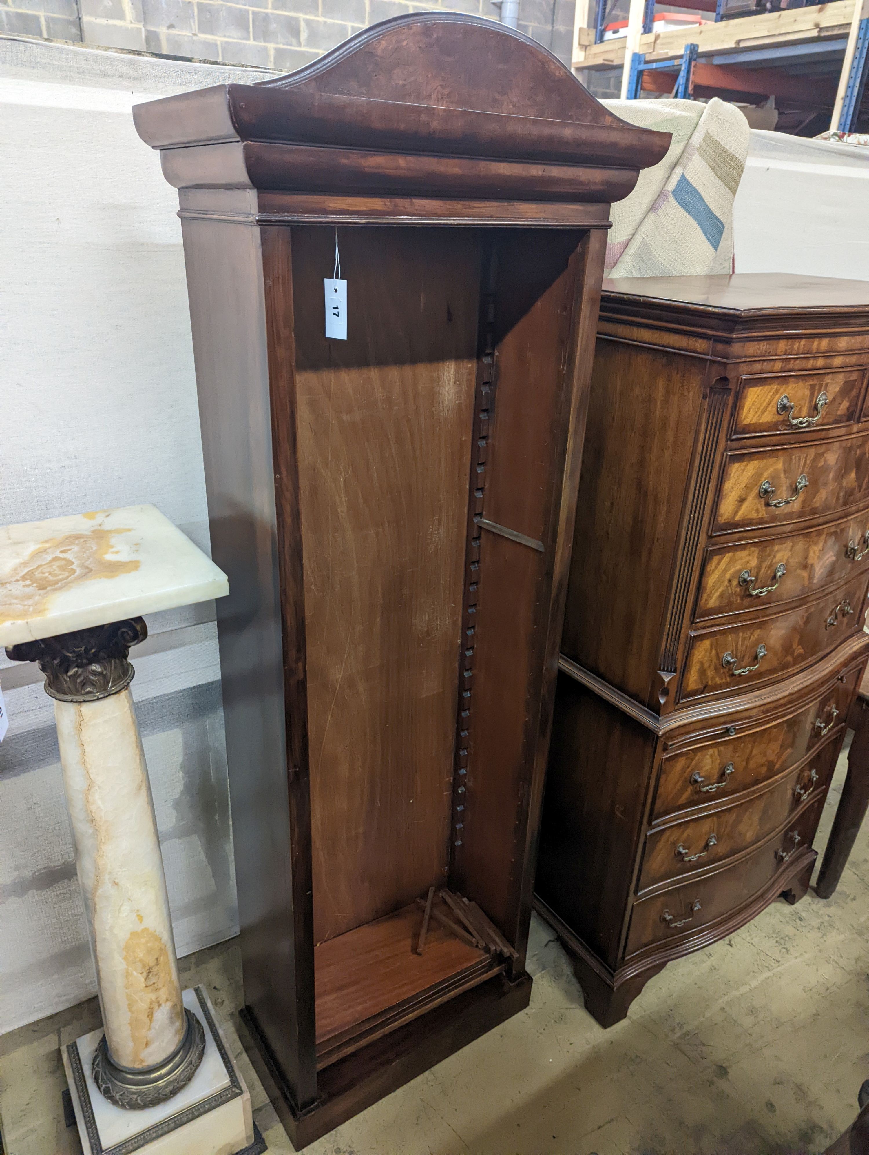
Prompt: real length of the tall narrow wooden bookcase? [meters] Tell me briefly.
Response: The longest side of the tall narrow wooden bookcase is approximately 2.1 meters.

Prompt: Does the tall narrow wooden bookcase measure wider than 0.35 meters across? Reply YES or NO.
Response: YES.

